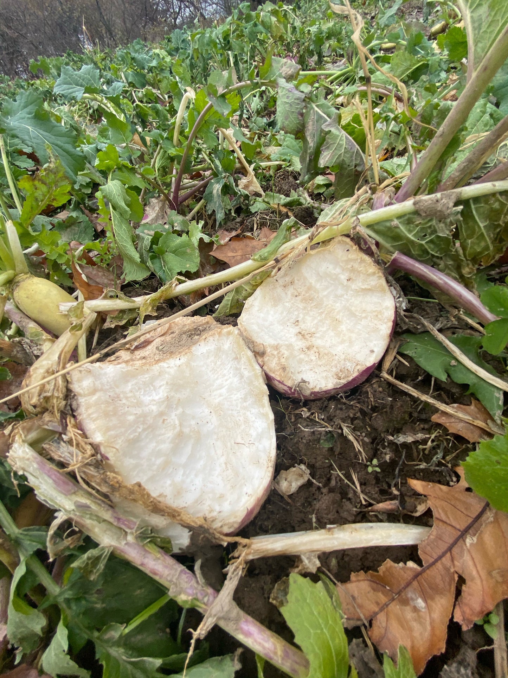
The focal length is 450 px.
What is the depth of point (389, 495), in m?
0.251
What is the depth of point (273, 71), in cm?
33.9
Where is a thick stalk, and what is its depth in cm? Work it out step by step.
Pixel: (198, 126)
Edge pixels: (173, 201), (246, 80)
Span in pixels = √((246 − 173)² + (201 − 80)²) = 141 px
Actual span ≈ 11.1 cm
Distance from the camera = focal length × actual span / span in pixels = 450 × 11.1 / 141 = 35.4 cm
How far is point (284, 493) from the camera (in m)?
0.257
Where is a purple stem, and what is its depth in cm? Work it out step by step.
Pixel: (442, 285)
Edge pixels: (394, 256), (497, 318)
Span in pixels = √((497 − 394)² + (318 − 256)²) = 120 px
Actual span ≈ 7.6 cm
Distance from the camera = focal length × actual span / span in pixels = 450 × 7.6 / 120 = 28.5 cm
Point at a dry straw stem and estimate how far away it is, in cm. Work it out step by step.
Pixel: (334, 539)
Edge pixels: (234, 554), (429, 529)
Span in pixels = √((429 − 234)² + (554 − 529)²) = 197 px
Actual span ≈ 10.2 cm
Distance from the camera = focal length × actual span / span in pixels = 450 × 10.2 / 197 = 23.3 cm
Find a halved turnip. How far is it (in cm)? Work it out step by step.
Pixel: (183, 422)
Edge pixels: (130, 349), (250, 518)
Span in pixels = √((250 − 130)² + (518 − 349)²) = 207 px
Actual span ≈ 11.8 cm
Distance from the camera = focal length × actual span / span in pixels = 450 × 11.8 / 207 = 25.7 cm
